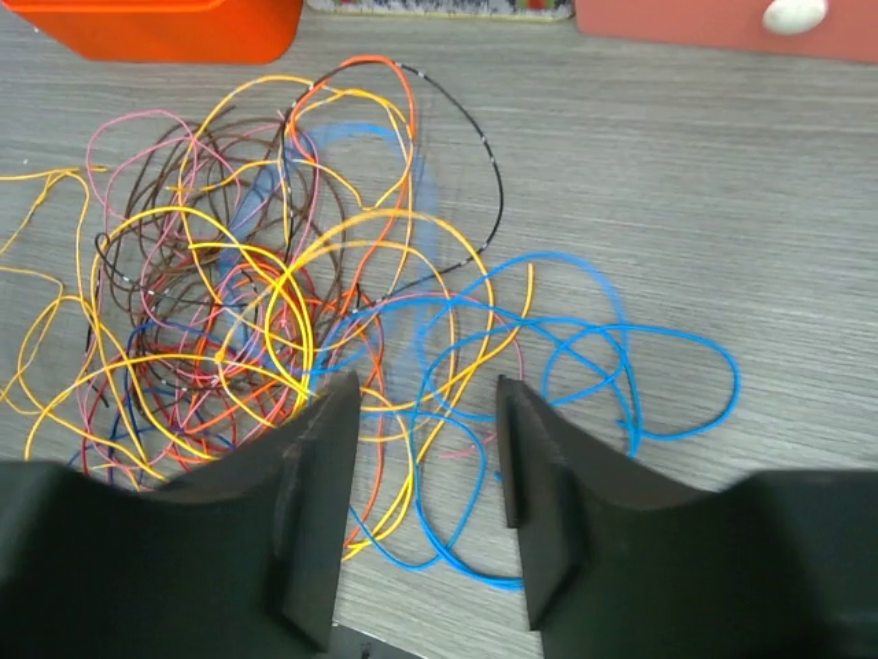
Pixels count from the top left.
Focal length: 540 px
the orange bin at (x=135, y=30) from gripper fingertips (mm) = 315
